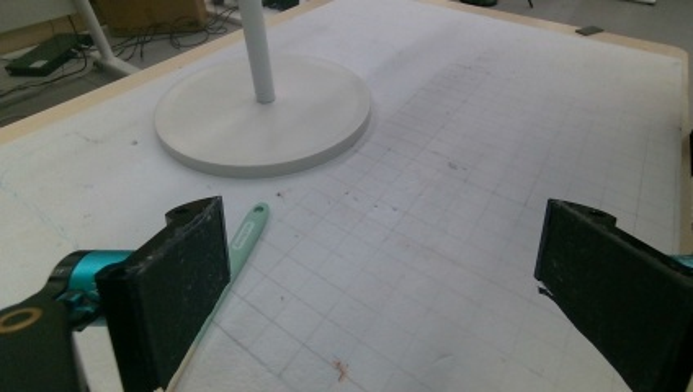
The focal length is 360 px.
pixel (293,61) camera depth (millimetres):
413
camera range to pixel (639,18) (millimetres):
2326
measured depth of pixel (425,154) (millimetres):
311
range to pixel (193,180) (millimetres):
284
estimated 3D distance, pixel (193,180) to pixel (89,26) (millimetres):
1749
